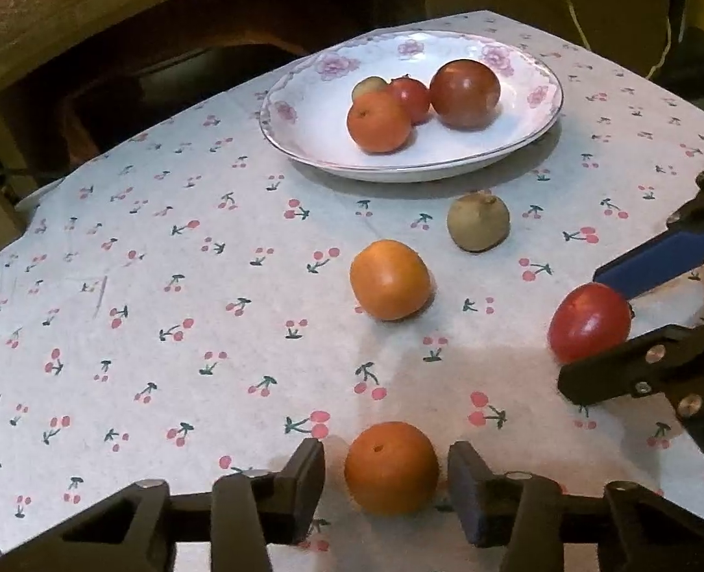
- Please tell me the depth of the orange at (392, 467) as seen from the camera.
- ~13.7 centimetres
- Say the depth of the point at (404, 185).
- ~26.2 centimetres
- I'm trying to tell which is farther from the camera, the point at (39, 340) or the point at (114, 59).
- the point at (114, 59)
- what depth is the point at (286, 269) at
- ~23.9 centimetres
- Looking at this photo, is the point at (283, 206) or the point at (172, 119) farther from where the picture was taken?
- the point at (172, 119)
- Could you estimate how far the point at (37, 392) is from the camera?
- ~21.1 centimetres
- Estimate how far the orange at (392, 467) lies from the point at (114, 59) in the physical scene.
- ~44.7 centimetres
